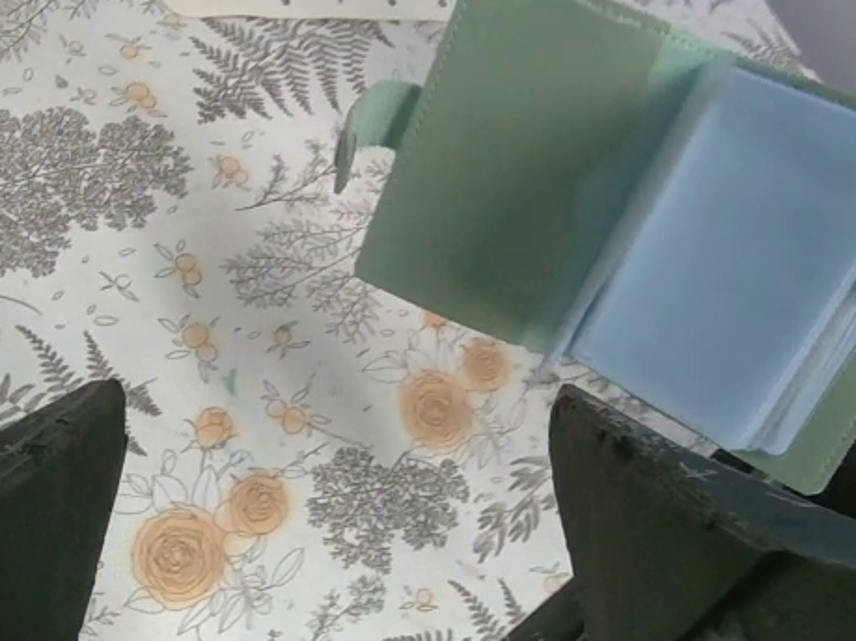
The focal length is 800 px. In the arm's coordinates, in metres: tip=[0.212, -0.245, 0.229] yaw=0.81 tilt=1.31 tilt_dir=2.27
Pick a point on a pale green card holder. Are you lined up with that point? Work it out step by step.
Pale green card holder: pixel (528, 125)
Spot straight below the gripper: (136, 539)
Offset right in the image ≈ 0.067 m
Offset up in the image ≈ 0.094 m
Image right, in the arm's axes = (cos(yaw), sin(yaw)) = (cos(0.81), sin(0.81)) = (0.689, 0.724)
Image up, in the arm's axes = (-sin(yaw), cos(yaw)) = (-0.724, 0.689)
Move = offset right * image right + offset up * image up = 0.067 * (0.689, 0.724) + 0.094 * (-0.724, 0.689) = (-0.022, 0.113) m
Target = tip + move = (0.212, -0.245) + (-0.022, 0.113) = (0.190, -0.132) m
Distance to move = sqrt((-0.022)^2 + 0.113^2) = 0.115 m
Lined up (within 0.02 m)? 0.115 >= 0.02, so no
